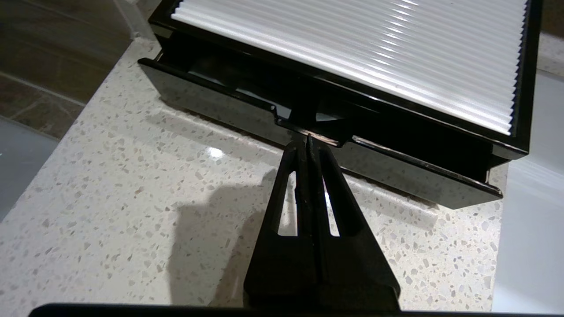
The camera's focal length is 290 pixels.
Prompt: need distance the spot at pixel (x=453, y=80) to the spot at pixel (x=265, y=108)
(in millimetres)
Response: About 104 millimetres.

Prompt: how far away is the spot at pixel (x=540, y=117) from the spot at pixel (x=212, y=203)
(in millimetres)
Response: About 325 millimetres.

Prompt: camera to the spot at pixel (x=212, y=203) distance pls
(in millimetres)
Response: About 195 millimetres.

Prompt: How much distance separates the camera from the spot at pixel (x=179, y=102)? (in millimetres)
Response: About 197 millimetres.

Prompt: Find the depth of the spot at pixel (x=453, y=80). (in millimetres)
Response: About 156 millimetres.

